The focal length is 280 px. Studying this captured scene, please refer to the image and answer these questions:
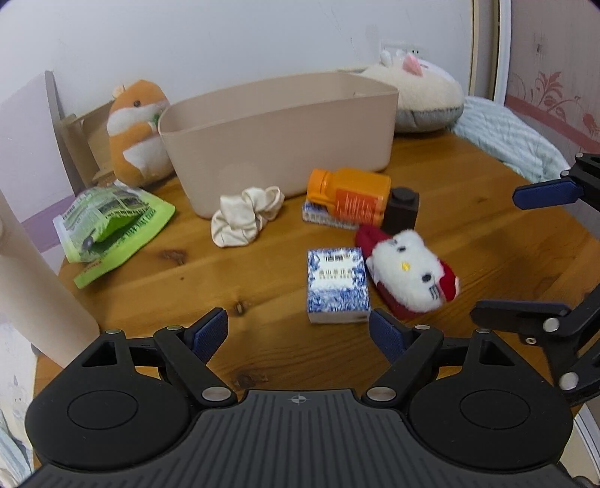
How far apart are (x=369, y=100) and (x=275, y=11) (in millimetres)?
417

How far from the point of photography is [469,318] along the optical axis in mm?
197

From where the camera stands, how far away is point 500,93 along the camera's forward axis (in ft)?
2.067

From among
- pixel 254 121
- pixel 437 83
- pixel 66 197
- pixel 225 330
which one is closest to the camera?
pixel 225 330

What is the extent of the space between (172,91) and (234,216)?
1.453 ft

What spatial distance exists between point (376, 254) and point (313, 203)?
11.2 centimetres

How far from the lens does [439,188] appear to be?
340 mm

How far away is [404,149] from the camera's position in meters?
0.430

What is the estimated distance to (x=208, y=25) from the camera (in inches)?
16.98

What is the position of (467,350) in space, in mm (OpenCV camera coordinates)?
(57, 36, 78)

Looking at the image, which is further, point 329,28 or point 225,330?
point 329,28

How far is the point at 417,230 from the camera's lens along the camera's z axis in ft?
0.927

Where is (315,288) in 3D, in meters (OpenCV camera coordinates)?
(0.012, 0.033, 0.212)

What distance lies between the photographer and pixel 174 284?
10.07 inches

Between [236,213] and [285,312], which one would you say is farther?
[236,213]

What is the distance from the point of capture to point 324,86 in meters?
0.431

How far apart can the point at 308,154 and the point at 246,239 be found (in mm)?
115

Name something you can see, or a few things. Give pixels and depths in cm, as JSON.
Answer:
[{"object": "cream scrunchie", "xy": [246, 216], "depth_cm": 26.7}, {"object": "beige plastic tub", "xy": [285, 128], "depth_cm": 26.5}, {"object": "green packet", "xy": [113, 225], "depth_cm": 30.3}, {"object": "red bow", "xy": [448, 282], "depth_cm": 17.9}, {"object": "blue-and-white box", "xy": [338, 285], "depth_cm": 21.1}, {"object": "cream rabbit plush", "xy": [420, 94], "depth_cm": 38.4}]
